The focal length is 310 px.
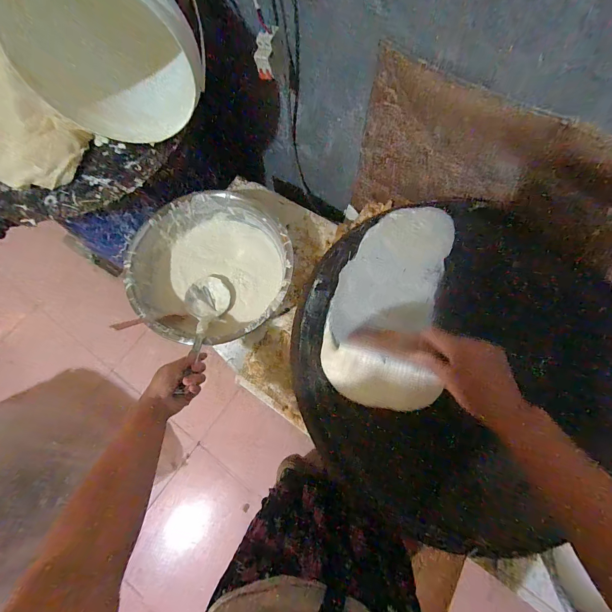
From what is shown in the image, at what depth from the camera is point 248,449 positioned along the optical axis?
1.292m

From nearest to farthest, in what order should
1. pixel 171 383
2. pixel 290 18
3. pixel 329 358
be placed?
1. pixel 329 358
2. pixel 171 383
3. pixel 290 18

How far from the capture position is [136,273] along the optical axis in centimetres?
77.8

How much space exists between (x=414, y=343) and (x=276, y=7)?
2.153ft

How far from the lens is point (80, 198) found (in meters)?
0.697

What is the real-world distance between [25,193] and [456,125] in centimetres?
90.7

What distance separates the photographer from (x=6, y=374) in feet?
4.749

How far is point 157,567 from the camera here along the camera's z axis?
110.4 centimetres

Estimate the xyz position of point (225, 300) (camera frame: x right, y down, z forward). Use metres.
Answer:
(-0.199, -0.014, 0.777)

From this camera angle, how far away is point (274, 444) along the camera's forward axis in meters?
1.306

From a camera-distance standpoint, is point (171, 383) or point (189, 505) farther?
point (189, 505)

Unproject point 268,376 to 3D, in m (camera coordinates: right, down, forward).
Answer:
(-0.092, 0.175, 0.776)

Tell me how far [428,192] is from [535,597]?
0.858 metres

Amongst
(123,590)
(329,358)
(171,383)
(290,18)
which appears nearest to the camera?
(329,358)

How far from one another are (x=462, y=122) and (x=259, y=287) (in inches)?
22.19

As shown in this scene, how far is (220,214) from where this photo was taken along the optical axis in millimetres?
850

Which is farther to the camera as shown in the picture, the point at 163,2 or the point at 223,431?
the point at 223,431

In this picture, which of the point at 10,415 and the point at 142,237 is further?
the point at 10,415

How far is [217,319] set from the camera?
76.0 centimetres

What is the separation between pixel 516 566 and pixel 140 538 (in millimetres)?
1164

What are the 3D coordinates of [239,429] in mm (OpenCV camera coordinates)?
(-278, 512, 1297)

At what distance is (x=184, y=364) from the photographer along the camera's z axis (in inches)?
22.59

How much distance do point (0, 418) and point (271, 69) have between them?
1.580 meters
